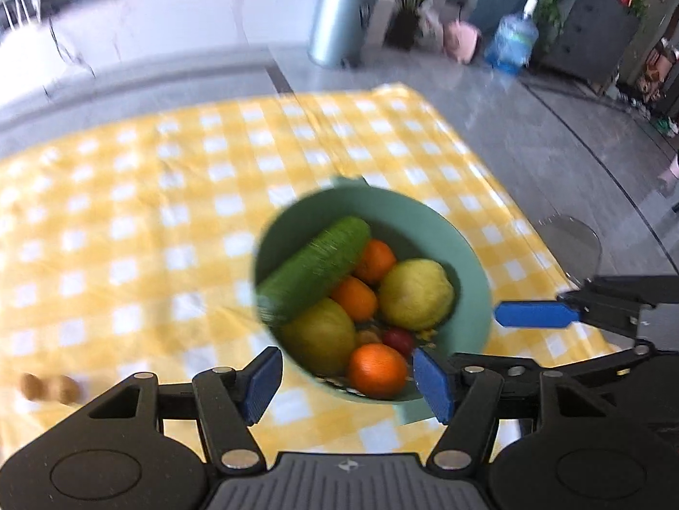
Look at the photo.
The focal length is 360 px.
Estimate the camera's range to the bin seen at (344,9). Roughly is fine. About 122 cm.
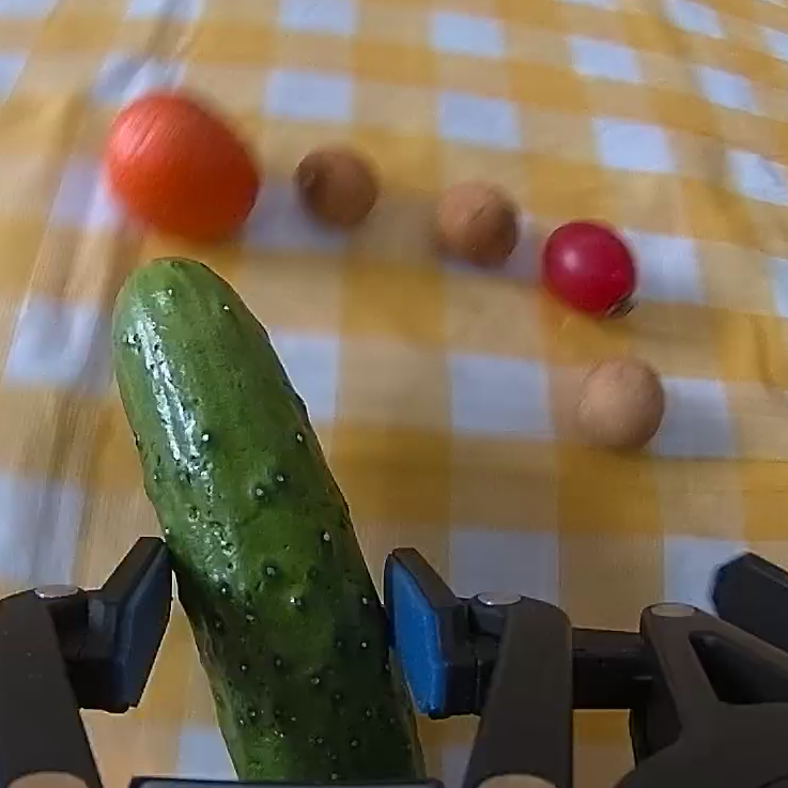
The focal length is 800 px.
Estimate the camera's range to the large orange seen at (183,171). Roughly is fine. About 22 cm.
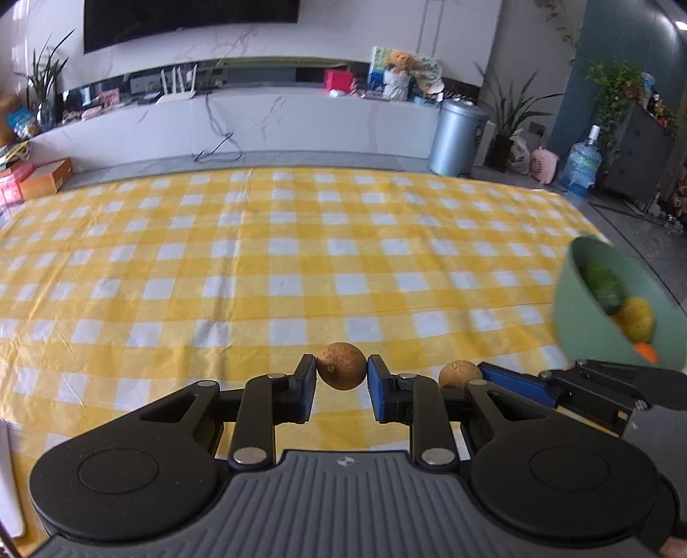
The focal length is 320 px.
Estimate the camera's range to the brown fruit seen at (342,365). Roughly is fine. About 15 cm.
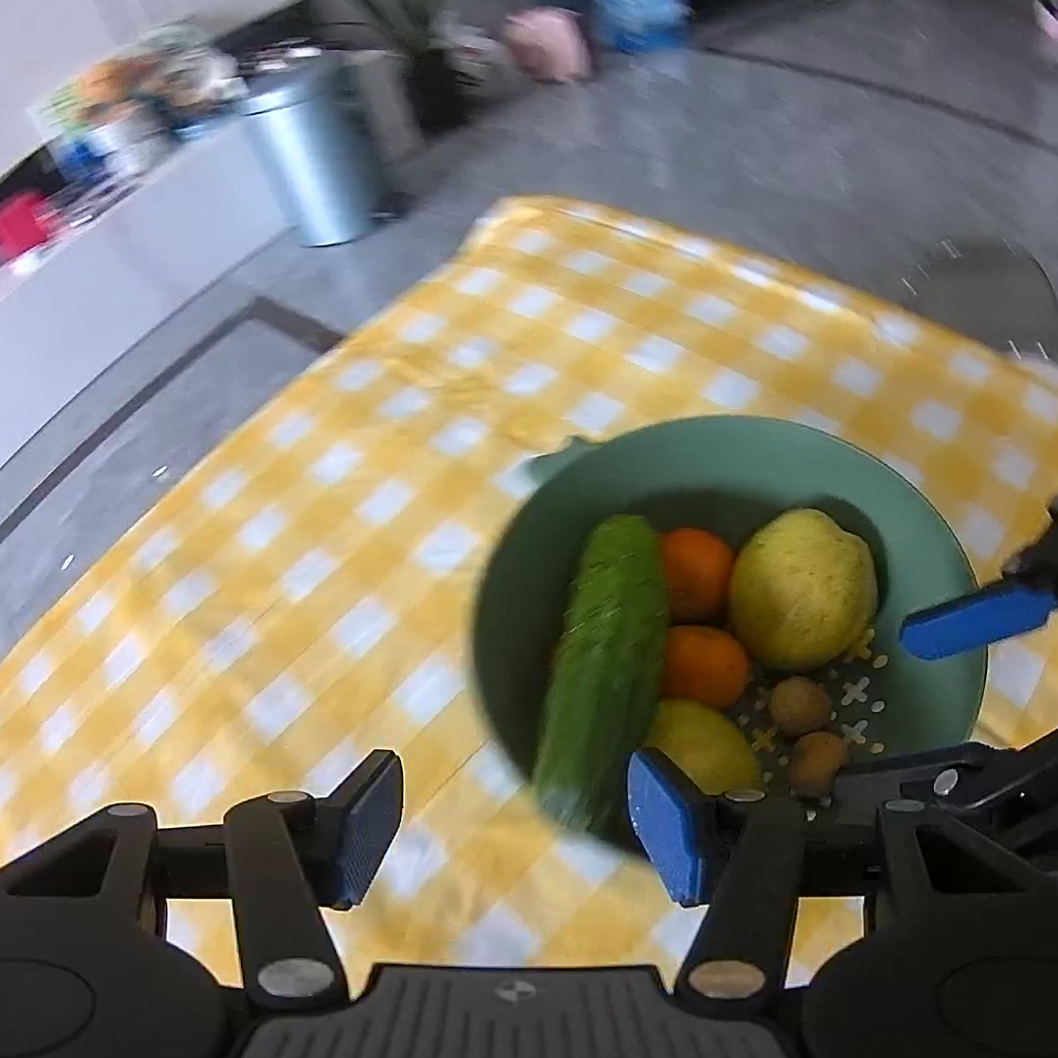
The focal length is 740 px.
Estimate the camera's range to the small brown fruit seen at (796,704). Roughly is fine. About 29 cm.
